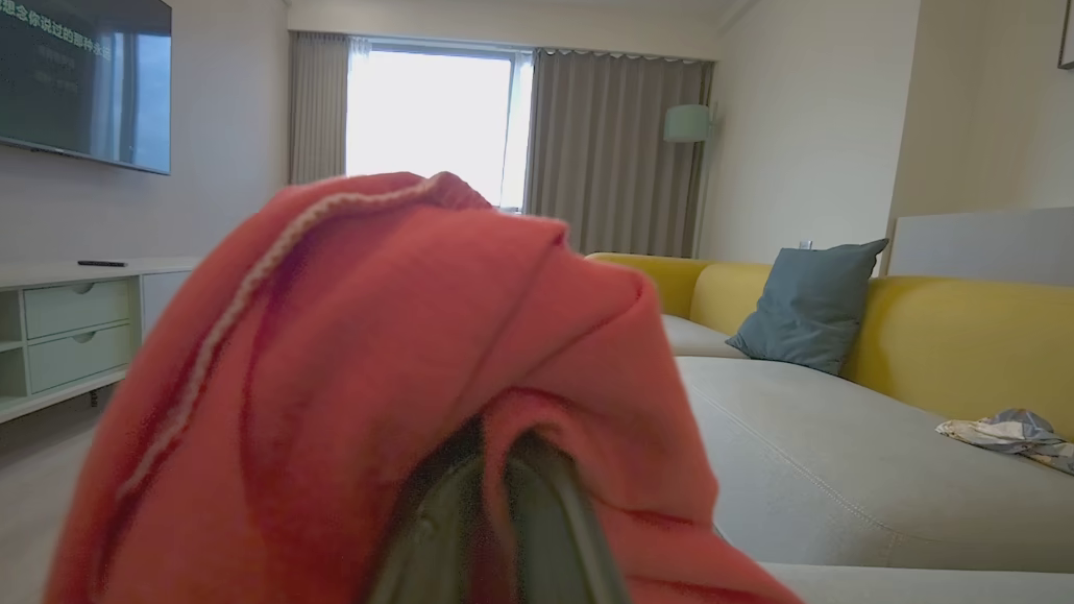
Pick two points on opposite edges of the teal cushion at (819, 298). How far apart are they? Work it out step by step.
Real span ≈ 31.9 cm
Edge pixels: (767, 281), (862, 313)
Apparent span = √((862 − 767)² + (313 − 281)²) = 100 px
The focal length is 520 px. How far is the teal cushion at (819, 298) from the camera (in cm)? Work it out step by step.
Distance = focal length × real span / apparent span = 520 × 31.9 / 100 = 165.9 cm
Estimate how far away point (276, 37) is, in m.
3.305
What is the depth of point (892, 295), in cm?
139.7
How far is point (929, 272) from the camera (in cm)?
157.2
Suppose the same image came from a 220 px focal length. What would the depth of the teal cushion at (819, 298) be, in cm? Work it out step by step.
Distance = focal length × real span / apparent span = 220 × 31.9 / 100 = 70.2 cm
